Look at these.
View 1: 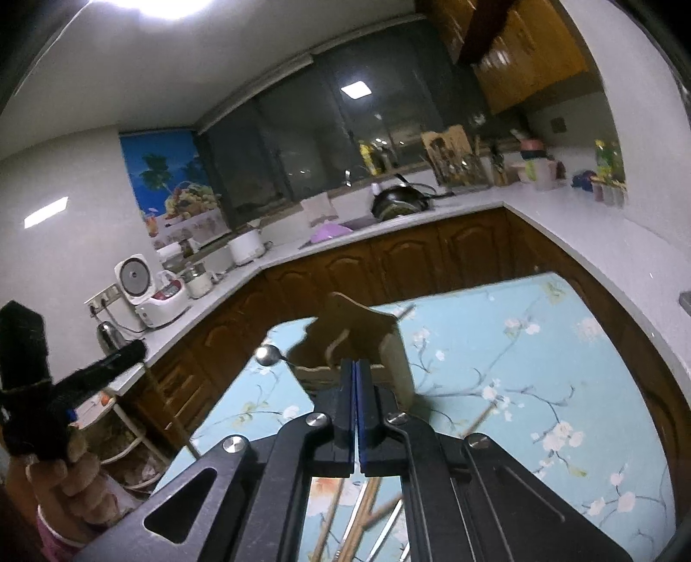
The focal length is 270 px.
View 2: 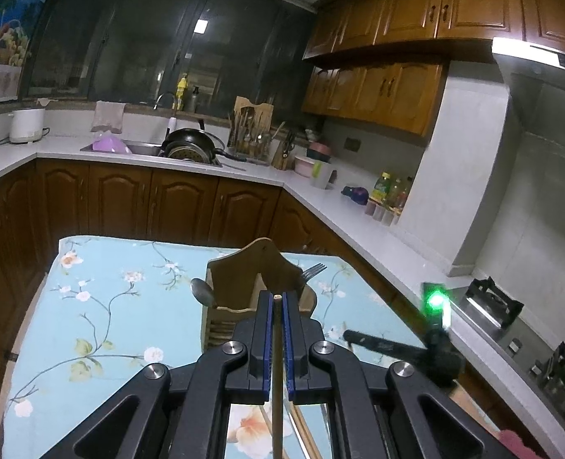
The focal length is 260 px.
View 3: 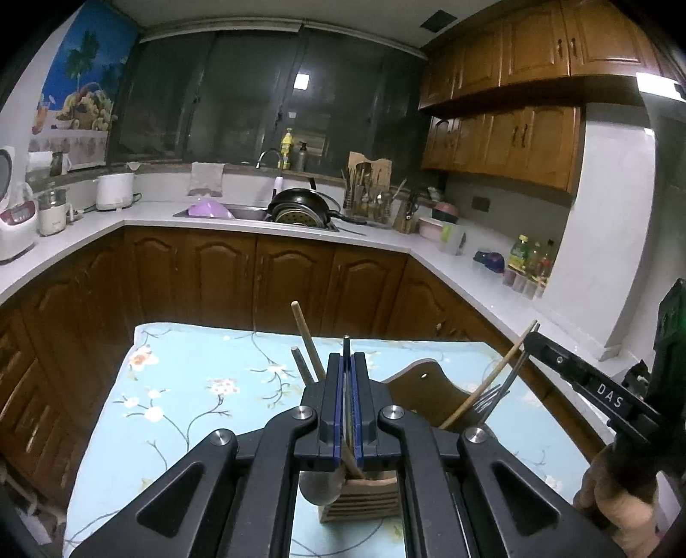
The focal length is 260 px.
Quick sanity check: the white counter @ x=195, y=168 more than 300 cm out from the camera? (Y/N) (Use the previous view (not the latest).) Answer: N.
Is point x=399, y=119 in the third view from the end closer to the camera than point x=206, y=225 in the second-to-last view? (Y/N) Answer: N.
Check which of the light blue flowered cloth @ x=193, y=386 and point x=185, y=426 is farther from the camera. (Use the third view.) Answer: light blue flowered cloth @ x=193, y=386
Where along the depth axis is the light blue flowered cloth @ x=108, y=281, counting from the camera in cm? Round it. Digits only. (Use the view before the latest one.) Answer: 40
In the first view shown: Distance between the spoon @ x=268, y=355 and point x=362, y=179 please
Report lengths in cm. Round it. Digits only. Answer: 161
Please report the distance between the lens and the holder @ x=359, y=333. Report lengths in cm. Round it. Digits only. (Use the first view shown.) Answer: 34
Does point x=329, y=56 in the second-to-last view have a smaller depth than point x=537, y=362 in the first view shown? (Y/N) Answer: N.
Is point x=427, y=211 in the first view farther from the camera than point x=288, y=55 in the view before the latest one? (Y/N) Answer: N.
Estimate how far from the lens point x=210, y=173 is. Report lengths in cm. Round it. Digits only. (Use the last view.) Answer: 128
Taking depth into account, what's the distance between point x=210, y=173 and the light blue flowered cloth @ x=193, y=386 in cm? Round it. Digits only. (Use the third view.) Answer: 139
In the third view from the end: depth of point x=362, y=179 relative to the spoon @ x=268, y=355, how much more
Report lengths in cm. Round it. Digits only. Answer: 135
